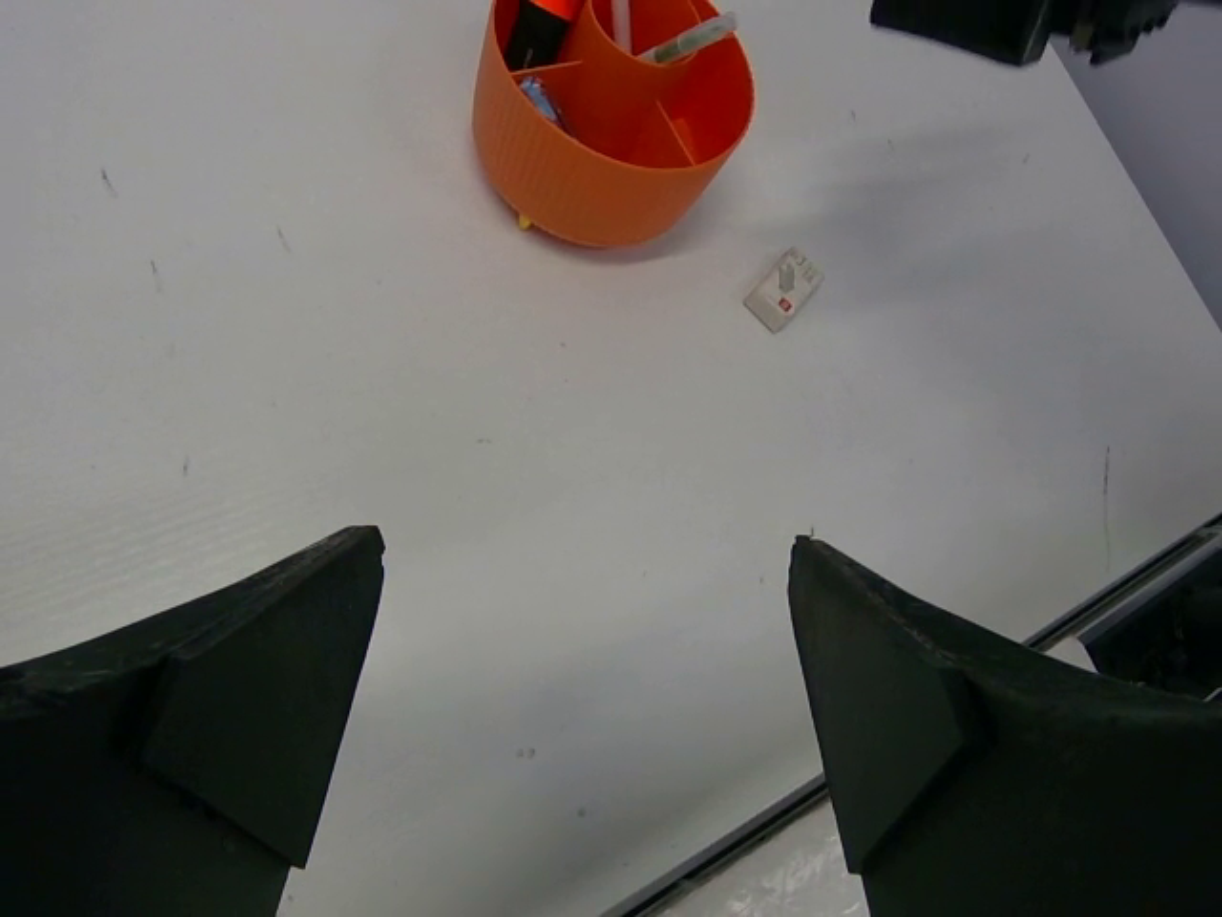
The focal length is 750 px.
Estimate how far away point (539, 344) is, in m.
0.430
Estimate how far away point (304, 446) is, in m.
0.370
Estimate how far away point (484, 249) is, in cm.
43.6
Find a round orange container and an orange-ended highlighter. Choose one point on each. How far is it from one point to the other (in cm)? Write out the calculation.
Round orange container: at (652, 132), depth ≈ 40.2 cm
Orange-ended highlighter: at (541, 27), depth ≈ 38.6 cm
Difference in the image plane ≈ 7.6 cm
Depth difference = 40.2 − 38.6 = 1.6 cm
Straight-line distance = √(difference in the image plane² + depth difference²) = √(7.6² + 1.6²) = 7.8 cm
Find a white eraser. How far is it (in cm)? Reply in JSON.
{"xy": [795, 277], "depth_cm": 48.8}
